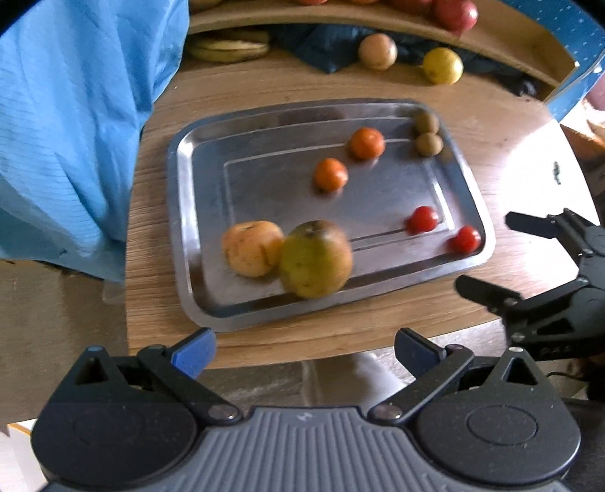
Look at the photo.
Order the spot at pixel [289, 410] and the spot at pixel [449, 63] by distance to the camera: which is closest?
Weighing the spot at pixel [289, 410] against the spot at pixel [449, 63] for camera distance, the nearer is the spot at pixel [289, 410].

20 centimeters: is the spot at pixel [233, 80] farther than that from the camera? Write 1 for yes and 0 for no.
1

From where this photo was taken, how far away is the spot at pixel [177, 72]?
The depth of the spot at pixel [177, 72] is 28.2 centimeters.

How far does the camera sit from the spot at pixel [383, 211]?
The spot at pixel [383, 211] sits 25.9 centimeters from the camera.

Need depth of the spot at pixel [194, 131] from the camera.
The estimated depth of the spot at pixel [194, 131] from the camera is 24.8 centimeters.

